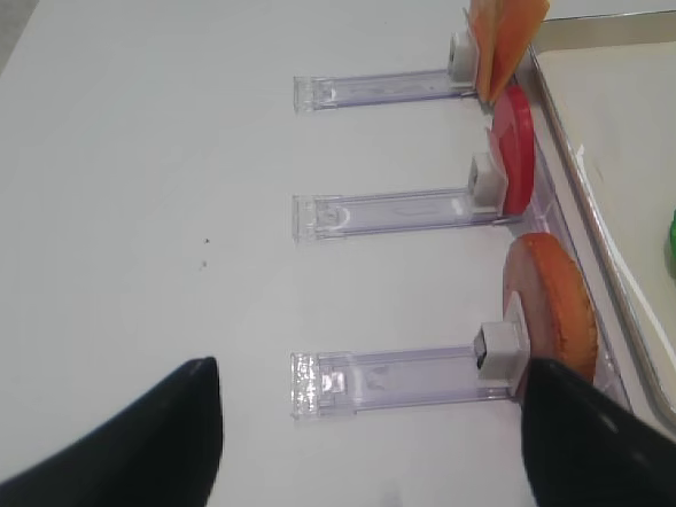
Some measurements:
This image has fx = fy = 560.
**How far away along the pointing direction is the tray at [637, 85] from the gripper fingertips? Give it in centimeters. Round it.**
about 38 centimeters

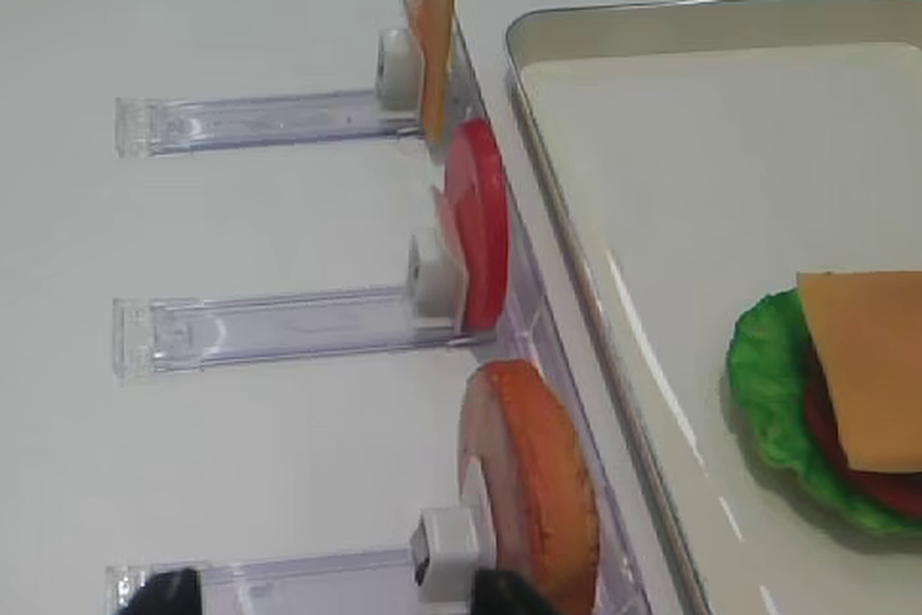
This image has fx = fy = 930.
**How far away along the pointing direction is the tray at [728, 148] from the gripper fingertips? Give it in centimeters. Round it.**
about 37 centimeters

